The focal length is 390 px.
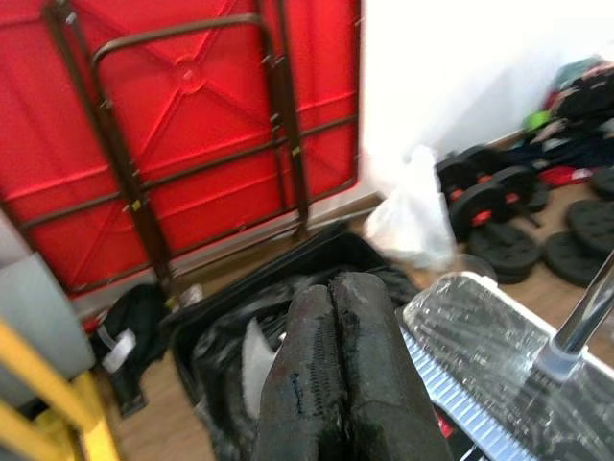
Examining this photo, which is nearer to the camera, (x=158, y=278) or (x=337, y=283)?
(x=337, y=283)

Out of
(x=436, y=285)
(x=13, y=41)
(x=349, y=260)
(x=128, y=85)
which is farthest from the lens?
(x=349, y=260)

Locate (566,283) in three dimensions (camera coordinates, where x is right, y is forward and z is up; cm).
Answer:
(72.2, 110.0, -16.3)

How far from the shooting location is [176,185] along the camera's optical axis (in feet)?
2.94

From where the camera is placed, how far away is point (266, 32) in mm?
790

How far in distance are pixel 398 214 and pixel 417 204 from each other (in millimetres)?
64

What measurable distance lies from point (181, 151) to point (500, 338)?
739 millimetres

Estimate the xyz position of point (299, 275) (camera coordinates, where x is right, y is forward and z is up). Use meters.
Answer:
(-0.026, 0.830, -0.103)

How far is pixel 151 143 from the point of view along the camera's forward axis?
32.21 inches

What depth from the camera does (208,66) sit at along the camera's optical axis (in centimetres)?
79.6

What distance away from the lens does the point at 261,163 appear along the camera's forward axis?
0.98 meters

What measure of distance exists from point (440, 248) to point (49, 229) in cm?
98.1

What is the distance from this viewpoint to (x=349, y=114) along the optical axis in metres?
1.05

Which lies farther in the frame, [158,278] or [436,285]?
[158,278]

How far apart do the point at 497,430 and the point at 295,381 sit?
12.11 inches

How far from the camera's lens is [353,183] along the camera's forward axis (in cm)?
116.7

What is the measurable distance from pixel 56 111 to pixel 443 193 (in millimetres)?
1057

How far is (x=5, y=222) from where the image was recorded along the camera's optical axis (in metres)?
0.76

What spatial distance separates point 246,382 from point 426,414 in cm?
63.1

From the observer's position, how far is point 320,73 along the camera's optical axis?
0.94 metres

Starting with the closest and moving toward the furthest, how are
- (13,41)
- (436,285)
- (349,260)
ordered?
1. (436,285)
2. (13,41)
3. (349,260)

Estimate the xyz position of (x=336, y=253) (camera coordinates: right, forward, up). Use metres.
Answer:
(0.055, 0.875, -0.059)
